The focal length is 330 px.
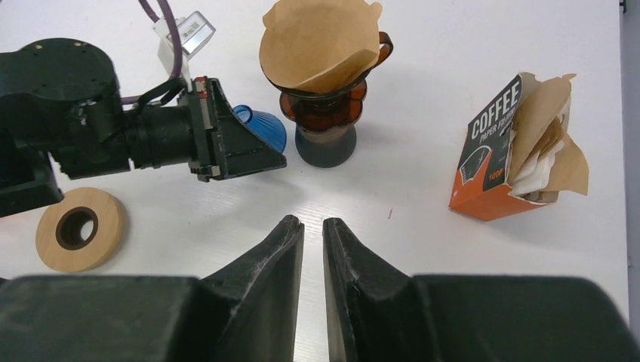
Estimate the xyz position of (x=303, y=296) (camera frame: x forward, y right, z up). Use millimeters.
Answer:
(429, -18, -154)

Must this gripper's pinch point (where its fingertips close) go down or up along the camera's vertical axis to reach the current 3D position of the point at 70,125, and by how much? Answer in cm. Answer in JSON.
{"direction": "up", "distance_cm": 5.5}

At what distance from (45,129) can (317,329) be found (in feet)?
1.16

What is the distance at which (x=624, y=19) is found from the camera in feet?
1.69

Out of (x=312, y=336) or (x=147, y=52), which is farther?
(x=147, y=52)

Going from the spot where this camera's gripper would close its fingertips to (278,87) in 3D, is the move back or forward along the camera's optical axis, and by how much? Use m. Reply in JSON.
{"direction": "forward", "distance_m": 0.124}

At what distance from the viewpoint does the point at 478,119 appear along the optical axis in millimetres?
440

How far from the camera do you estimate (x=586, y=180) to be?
283 millimetres

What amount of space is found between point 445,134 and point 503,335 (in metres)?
0.49

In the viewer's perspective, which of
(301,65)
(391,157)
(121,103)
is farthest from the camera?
(391,157)

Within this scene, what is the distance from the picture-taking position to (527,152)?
0.30m

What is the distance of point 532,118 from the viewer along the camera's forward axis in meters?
0.32

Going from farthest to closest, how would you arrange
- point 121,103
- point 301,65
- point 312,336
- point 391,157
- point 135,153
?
1. point 391,157
2. point 312,336
3. point 301,65
4. point 135,153
5. point 121,103

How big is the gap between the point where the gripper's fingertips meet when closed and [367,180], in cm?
32.7

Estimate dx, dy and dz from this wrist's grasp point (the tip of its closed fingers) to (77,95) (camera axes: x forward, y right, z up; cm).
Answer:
(5.7, -15.1, 7.2)

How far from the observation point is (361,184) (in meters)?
0.47

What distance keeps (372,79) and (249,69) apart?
20.2cm

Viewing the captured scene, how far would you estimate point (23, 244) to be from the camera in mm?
479

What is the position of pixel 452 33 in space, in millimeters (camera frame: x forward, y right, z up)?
(527, 220, 238)

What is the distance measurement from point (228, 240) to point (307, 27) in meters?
0.30

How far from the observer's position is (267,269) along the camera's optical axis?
0.268 feet

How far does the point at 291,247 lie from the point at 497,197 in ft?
1.03

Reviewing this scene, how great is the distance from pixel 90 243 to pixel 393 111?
1.550 ft

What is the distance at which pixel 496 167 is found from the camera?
1.109 ft

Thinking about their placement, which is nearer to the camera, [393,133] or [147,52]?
[393,133]

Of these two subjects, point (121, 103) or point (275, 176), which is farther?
point (275, 176)

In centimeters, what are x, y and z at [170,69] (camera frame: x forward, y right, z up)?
(30.2, -13.7, 10.3)
